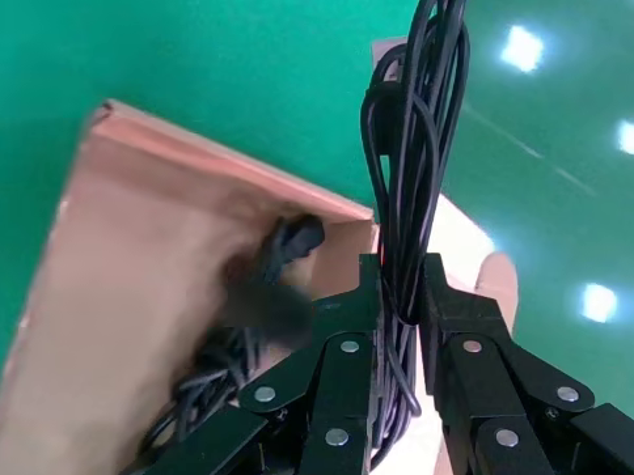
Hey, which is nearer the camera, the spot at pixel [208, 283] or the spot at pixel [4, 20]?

the spot at pixel [4, 20]

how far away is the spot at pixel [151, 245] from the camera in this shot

34.5 cm

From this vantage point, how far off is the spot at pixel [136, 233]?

34.0 cm

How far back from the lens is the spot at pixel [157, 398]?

34.4 cm

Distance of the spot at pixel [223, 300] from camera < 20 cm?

no

